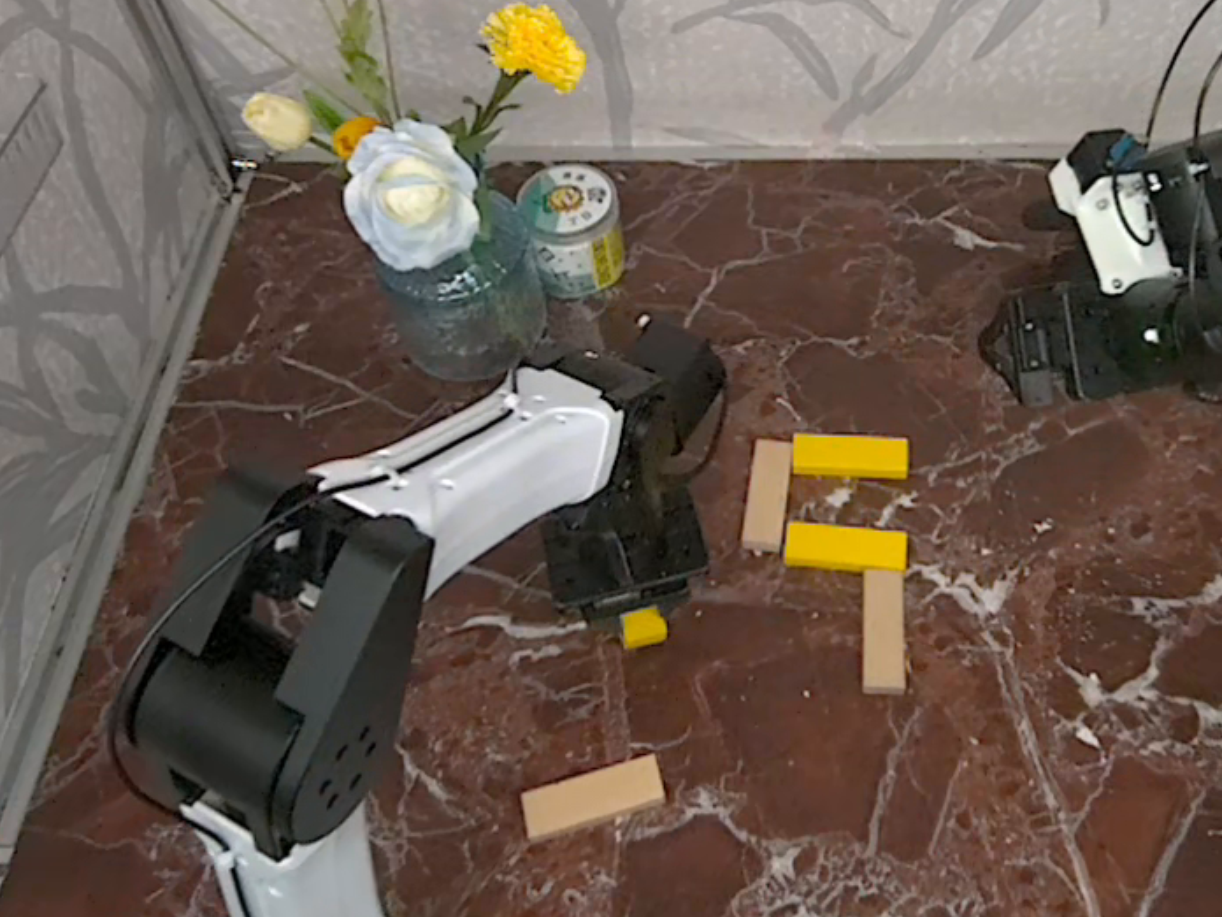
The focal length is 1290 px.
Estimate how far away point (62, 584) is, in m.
1.010
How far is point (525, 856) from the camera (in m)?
0.837
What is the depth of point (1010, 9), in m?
1.157
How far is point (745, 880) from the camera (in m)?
0.824
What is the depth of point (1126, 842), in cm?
84.2
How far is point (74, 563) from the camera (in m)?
1.021
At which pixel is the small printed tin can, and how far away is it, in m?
(571, 215), 1.076 m
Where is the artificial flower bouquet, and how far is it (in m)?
(415, 199), 0.756 m
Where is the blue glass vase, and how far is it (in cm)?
(448, 320), 108.6 cm
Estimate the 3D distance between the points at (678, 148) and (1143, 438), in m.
0.519
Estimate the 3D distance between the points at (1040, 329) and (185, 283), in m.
0.849
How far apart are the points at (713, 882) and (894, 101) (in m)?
0.701
